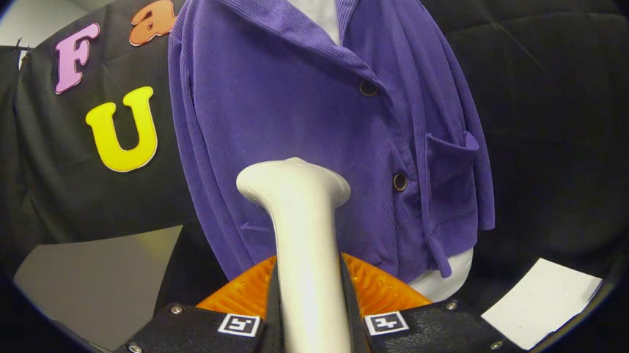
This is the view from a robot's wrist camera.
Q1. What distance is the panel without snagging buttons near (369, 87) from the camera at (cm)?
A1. 24.0

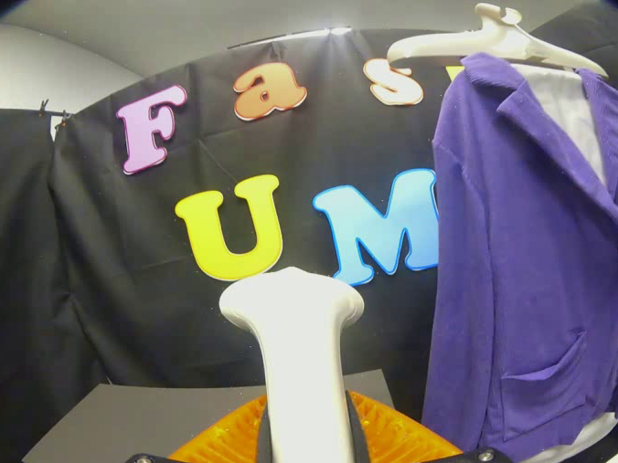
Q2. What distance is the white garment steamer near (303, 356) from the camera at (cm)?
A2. 12.4

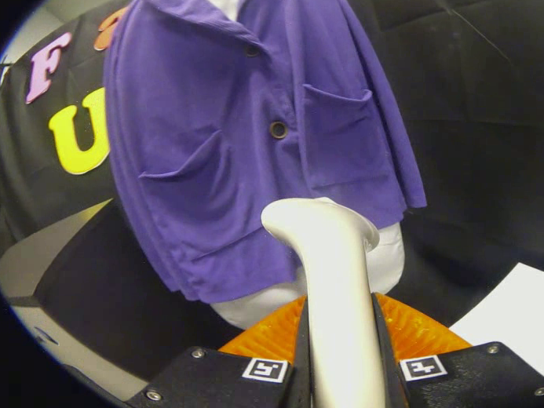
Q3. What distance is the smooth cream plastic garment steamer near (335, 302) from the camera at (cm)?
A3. 11.2

